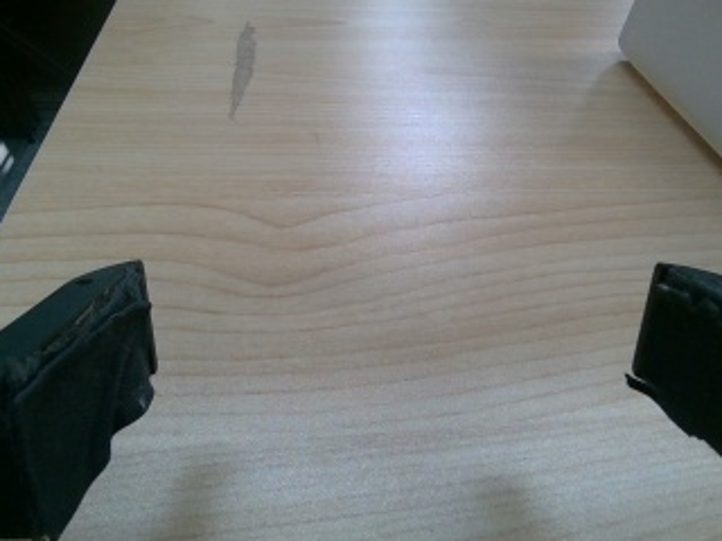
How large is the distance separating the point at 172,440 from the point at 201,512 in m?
0.019

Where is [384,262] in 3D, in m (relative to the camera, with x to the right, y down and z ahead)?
(0.008, -0.003, 0.160)

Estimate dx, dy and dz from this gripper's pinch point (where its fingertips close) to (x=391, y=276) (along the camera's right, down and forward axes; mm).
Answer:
(4, -6, 43)

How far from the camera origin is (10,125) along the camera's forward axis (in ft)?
3.730

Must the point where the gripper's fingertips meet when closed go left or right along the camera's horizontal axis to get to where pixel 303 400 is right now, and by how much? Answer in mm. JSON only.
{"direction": "left", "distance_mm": 20}

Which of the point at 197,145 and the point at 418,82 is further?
the point at 418,82

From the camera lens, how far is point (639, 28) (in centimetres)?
25.3

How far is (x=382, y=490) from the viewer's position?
0.370 feet

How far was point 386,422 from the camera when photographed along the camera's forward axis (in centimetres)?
12.4

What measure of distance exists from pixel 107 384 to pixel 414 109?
187mm

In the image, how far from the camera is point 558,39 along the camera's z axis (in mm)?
289

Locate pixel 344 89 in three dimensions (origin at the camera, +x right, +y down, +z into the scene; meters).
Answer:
(-0.008, -0.085, 0.230)

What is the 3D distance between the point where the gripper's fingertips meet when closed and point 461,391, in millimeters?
37

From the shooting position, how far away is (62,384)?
0.205 feet

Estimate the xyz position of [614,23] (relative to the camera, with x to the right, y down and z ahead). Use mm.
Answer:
(159, -155, 312)

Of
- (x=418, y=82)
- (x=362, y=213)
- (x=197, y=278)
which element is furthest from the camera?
(x=418, y=82)

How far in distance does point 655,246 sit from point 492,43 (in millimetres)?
158

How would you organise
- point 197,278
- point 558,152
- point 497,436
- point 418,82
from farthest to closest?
point 418,82, point 558,152, point 197,278, point 497,436

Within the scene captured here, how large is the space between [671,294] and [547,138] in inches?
5.97

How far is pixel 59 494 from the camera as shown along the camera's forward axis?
6.3 centimetres

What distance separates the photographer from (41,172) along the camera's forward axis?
17.1 cm

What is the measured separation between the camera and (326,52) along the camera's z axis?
25.2 cm

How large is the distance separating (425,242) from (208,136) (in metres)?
0.099

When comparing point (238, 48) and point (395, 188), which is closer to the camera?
point (395, 188)

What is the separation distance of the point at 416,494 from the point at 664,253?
0.127 m

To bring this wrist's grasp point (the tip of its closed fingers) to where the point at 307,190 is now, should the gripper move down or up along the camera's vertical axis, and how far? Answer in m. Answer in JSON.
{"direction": "up", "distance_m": 0.037}
